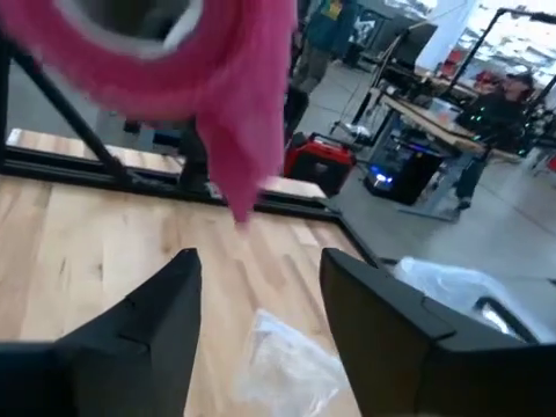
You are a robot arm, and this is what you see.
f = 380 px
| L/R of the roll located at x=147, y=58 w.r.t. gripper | Left |
